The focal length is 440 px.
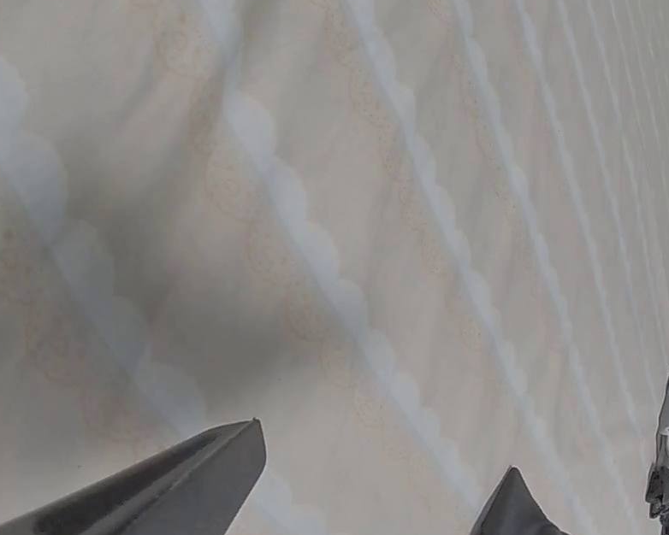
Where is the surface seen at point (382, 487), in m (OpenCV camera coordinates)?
(0.020, 0.112, 0.216)

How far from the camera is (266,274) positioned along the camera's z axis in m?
0.17

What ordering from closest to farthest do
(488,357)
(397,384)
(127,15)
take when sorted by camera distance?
(127,15)
(397,384)
(488,357)

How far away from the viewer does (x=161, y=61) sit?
141 millimetres

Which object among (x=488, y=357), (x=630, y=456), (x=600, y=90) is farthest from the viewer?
(x=630, y=456)

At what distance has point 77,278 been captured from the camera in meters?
0.13

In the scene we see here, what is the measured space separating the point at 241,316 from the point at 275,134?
70 mm

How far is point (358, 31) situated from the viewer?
18.9 cm

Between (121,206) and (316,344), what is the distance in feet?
0.30

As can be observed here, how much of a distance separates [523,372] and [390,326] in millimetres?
139

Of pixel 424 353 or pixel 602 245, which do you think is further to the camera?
pixel 602 245

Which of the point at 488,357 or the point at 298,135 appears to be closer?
the point at 298,135

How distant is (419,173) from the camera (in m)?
0.22

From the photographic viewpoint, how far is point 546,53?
29.3cm

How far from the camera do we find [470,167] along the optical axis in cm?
24.4

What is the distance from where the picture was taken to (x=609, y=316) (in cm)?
39.0

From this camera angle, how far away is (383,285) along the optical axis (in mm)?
211

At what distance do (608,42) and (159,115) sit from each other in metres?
0.46

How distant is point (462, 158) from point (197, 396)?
0.591ft

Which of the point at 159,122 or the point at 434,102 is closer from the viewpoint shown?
the point at 159,122

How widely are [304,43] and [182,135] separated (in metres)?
0.07

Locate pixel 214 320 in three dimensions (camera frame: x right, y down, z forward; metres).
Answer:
(-0.043, 0.019, 0.162)

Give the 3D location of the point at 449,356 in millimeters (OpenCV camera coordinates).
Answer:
(63, 51, 242)
